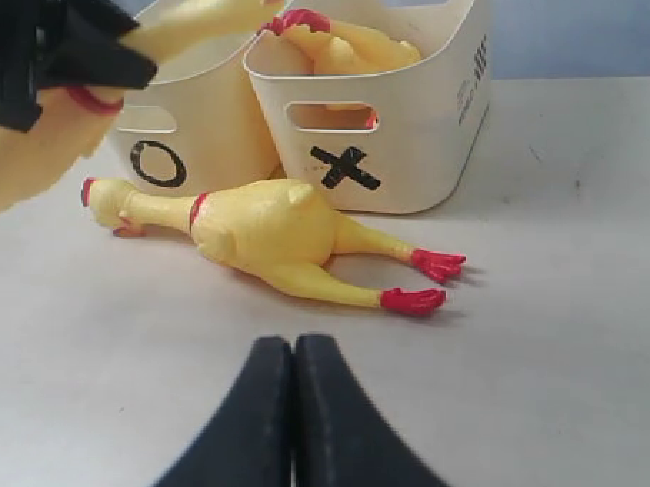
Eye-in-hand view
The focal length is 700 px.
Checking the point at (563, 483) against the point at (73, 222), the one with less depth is the point at (563, 483).
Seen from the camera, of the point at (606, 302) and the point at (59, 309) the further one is the point at (59, 309).
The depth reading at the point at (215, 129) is 61 cm.
